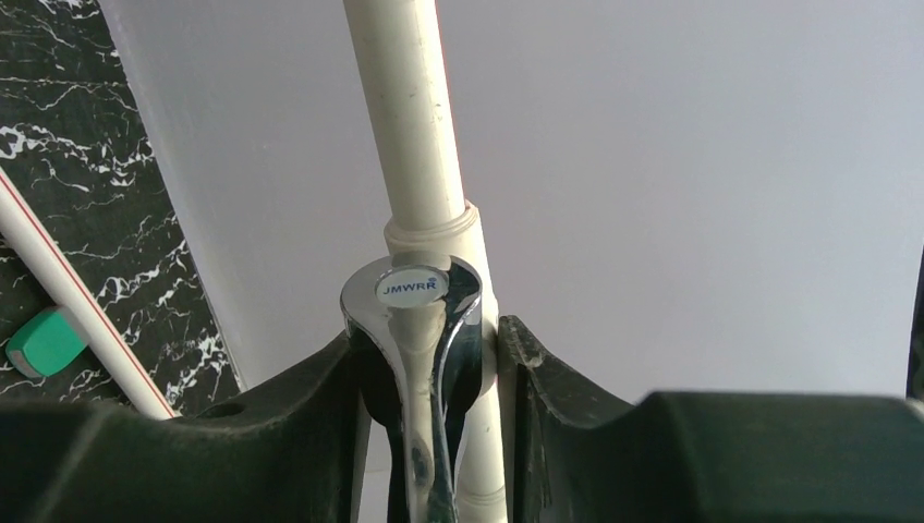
Q: Where does the white pipe rail seen at (24, 231) sit, left or right, with respect to the gripper?
A: left
Q: Robot, how far forward along the tool axis is the white pipe rail seen at (24, 231) from your fingertips, in centimeters? Digits only.
A: 18.5
